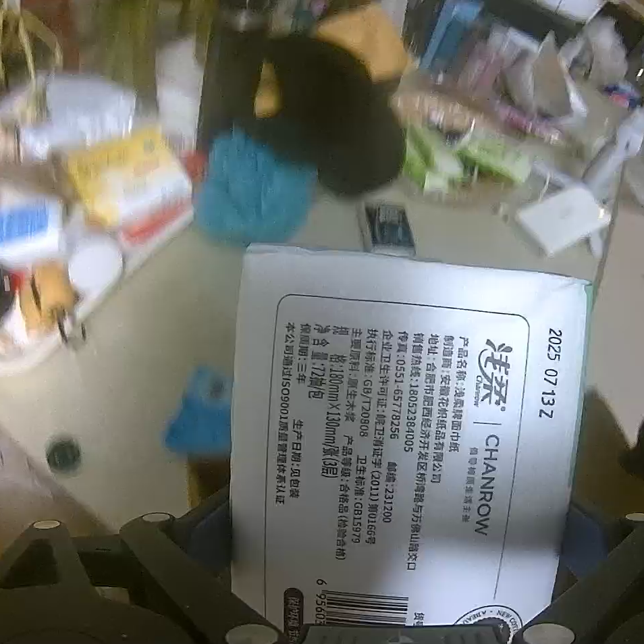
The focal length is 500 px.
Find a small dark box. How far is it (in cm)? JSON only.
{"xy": [388, 227], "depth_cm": 50.8}
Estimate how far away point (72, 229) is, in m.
0.347
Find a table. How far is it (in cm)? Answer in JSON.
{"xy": [132, 342], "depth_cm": 38.0}
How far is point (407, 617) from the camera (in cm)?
10.7
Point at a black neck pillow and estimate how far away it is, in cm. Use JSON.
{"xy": [329, 119], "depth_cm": 45.8}
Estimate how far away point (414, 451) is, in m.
0.109
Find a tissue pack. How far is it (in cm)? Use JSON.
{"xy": [410, 435], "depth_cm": 10.9}
